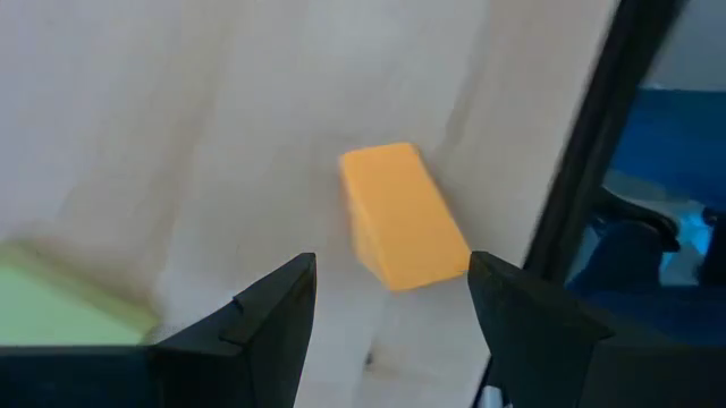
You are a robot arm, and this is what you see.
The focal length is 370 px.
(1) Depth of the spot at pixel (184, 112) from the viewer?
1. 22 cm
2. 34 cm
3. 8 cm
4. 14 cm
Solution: 4
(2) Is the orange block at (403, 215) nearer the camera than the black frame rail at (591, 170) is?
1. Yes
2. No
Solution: 1
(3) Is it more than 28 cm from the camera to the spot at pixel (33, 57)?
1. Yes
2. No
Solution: 2
